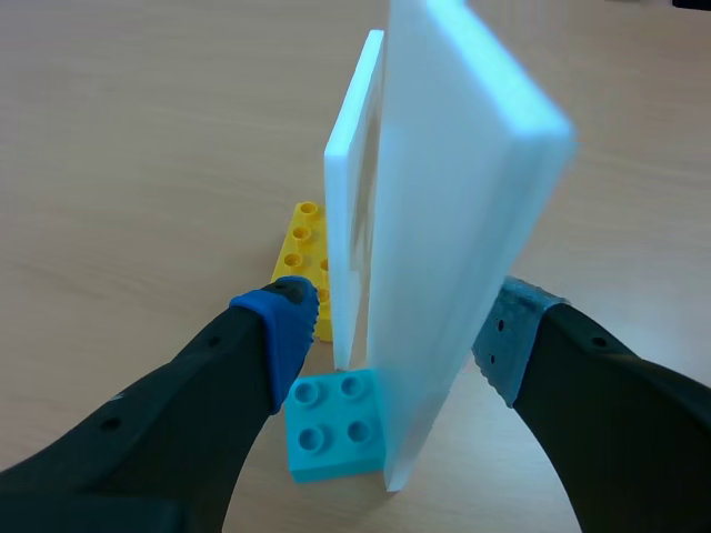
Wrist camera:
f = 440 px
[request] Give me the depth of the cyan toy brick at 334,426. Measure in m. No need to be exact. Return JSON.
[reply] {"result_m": 0.15}
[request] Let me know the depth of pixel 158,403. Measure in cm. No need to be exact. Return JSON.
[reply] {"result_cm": 7}
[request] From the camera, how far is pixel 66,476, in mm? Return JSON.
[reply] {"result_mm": 60}
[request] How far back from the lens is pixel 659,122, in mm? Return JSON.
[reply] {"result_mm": 306}
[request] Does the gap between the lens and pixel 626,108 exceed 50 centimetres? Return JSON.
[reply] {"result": false}
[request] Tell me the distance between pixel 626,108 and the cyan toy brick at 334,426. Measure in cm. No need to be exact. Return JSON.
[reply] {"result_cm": 32}
